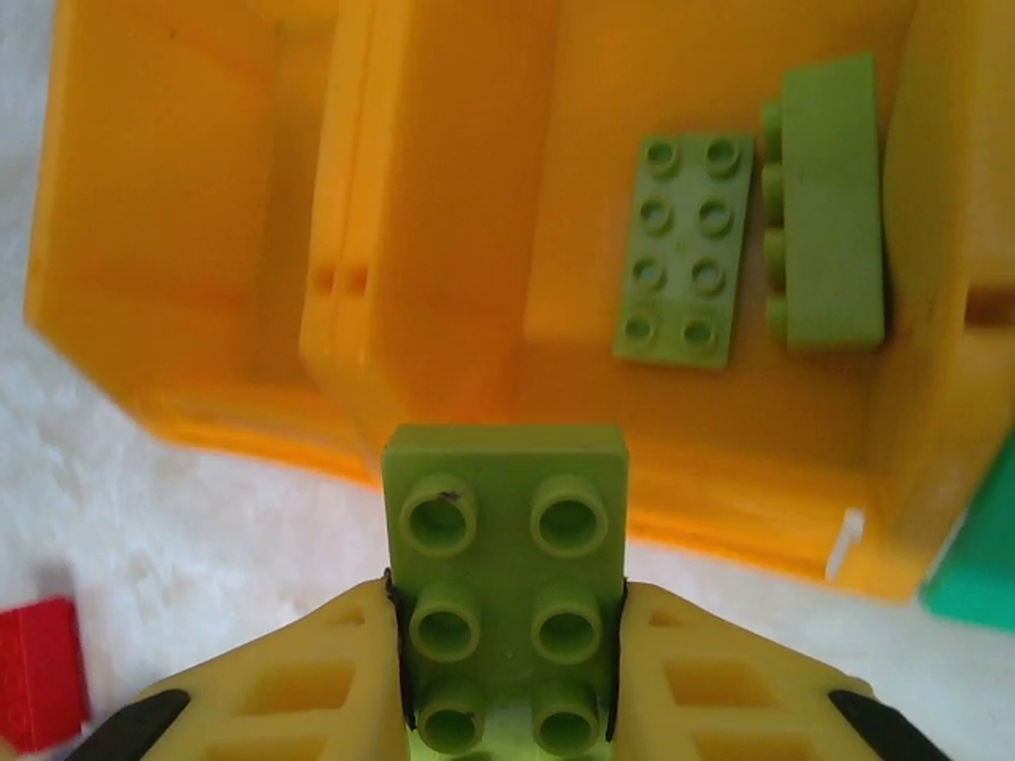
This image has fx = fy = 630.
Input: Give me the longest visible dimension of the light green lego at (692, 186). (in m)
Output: ~0.06 m
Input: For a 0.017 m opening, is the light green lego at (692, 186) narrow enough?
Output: nope
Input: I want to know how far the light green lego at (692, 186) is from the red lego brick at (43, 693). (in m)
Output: ~0.34 m
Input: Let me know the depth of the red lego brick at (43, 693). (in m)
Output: ~0.28 m
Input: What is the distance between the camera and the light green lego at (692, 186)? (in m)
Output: ~0.17 m
